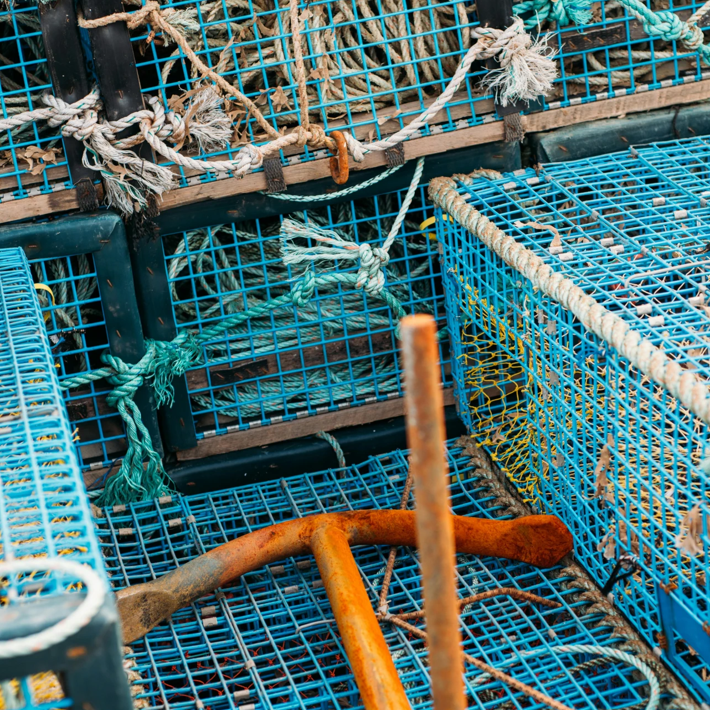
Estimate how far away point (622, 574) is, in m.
2.20
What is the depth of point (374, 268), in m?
2.74
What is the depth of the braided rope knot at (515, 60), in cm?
265.2
